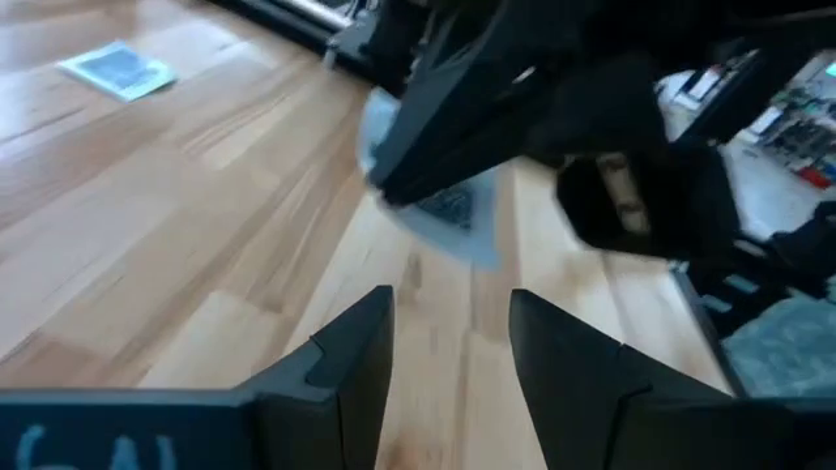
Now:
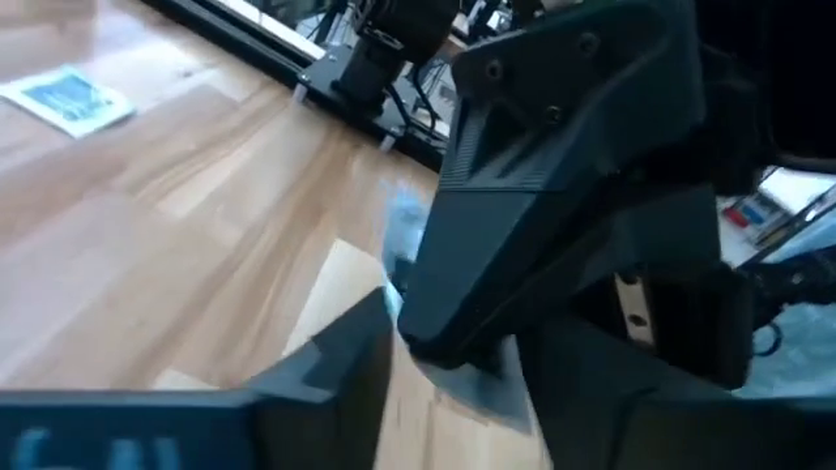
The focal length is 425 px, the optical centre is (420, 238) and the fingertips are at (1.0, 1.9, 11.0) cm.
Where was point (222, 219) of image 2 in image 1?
[262, 168]
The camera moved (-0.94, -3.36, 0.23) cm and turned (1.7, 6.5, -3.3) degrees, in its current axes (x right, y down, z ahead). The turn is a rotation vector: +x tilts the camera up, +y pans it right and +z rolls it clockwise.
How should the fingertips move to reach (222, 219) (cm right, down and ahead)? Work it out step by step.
In image 1: (262, 168)
Lens distortion: small
With the camera's turn undone = (262, 168) rotated by (-1.7, -6.5, 3.3) degrees = (210, 167)
Shift in y = 167 − 219 = -52 px
Pixels from centre = 167 − 238 = -71 px
Depth = (focal length × move down − pixels from centre × move ahead) / shift = (425 × (-3.36) − (-71) × 0.23) / (-52) = (-1428 − (-16.33)) / (-52) = -1411.67 / (-52) = 27.1 cm
Right of the camera = (x − centre x) × depth / focal length = (222 − 420) × 27.1 / 425 = -12.6 cm
Down from the camera = (y − centre y) × depth / focal length = (219 − 238) × 27.1 / 425 = -1.2 cm
Offset = (right, down, depth) − fingertips = (-12.6, -1.2, 27.1) − (1.0, 1.9, 11.0) = (-13.6, -3.1, 16.1) cm
Would the fingertips close on that exact spot? no
